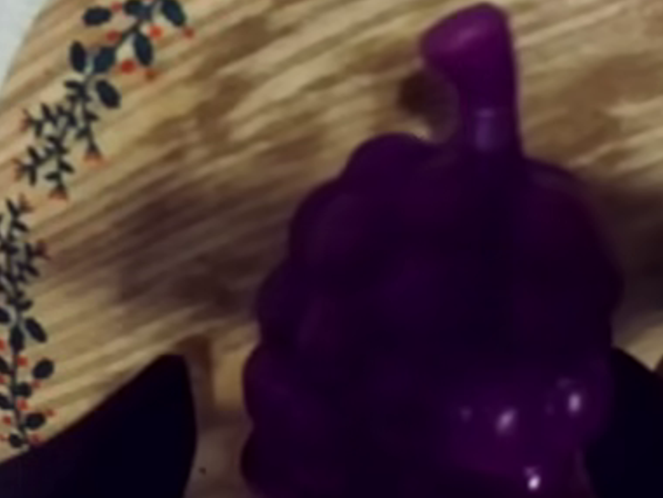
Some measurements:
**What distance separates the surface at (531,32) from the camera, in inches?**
~5.7 in

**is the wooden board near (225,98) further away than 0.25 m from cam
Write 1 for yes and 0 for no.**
0

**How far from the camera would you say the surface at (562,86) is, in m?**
~0.146 m

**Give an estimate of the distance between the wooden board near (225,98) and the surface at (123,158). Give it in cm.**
~3.0 cm

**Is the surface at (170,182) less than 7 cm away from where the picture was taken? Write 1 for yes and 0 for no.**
0

